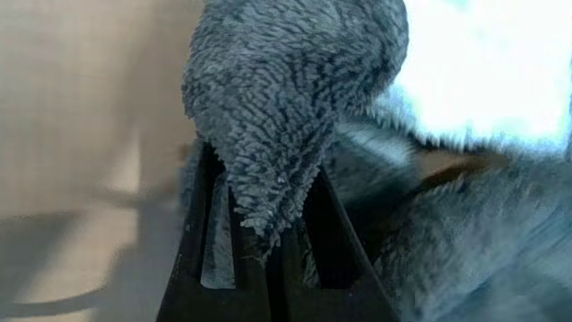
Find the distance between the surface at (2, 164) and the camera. The surface at (2, 164) sits about 6.4 inches away.
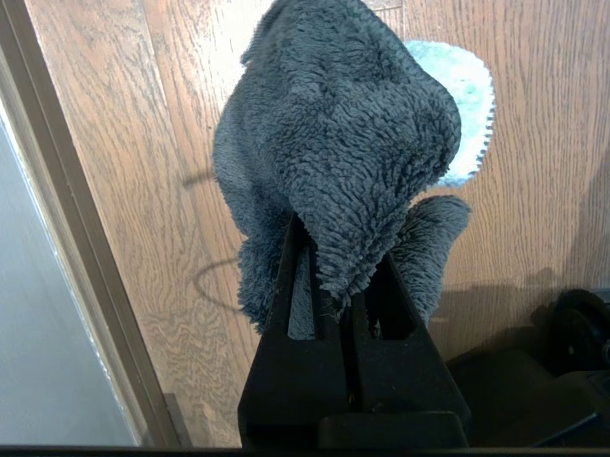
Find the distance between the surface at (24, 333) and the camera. The surface at (24, 333) sits about 15.2 inches away.
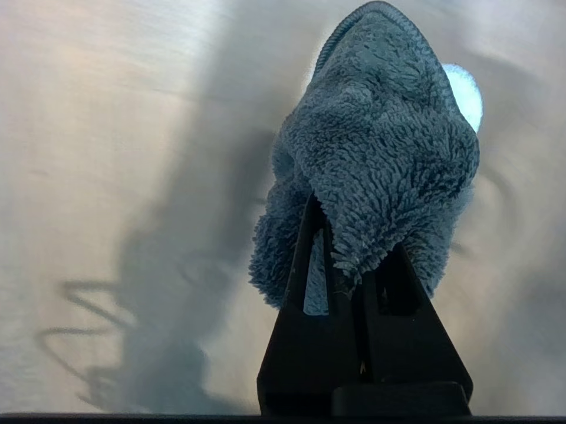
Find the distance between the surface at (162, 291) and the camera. The surface at (162, 291) sits about 15.8 inches away.
